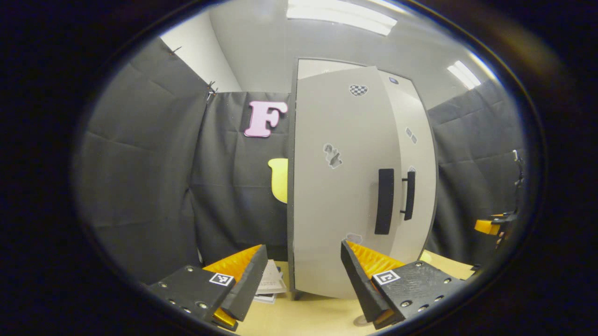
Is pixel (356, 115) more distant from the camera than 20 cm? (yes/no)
yes
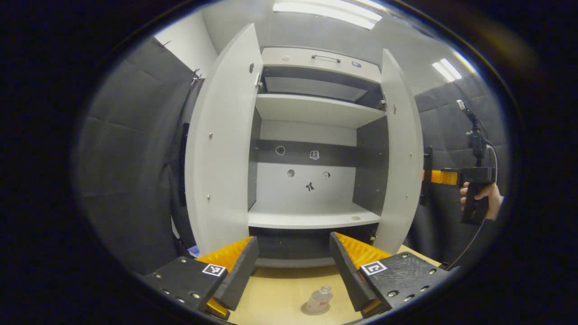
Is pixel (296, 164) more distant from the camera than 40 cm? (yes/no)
yes
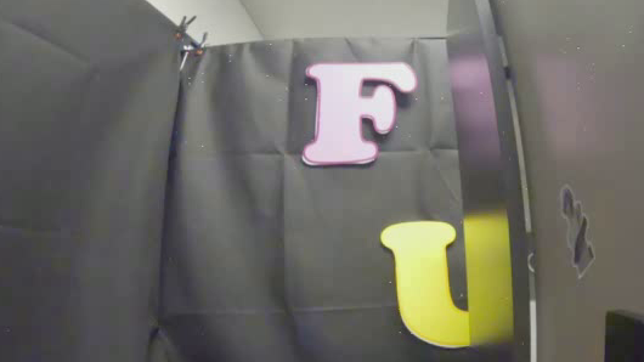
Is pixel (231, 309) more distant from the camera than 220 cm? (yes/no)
no
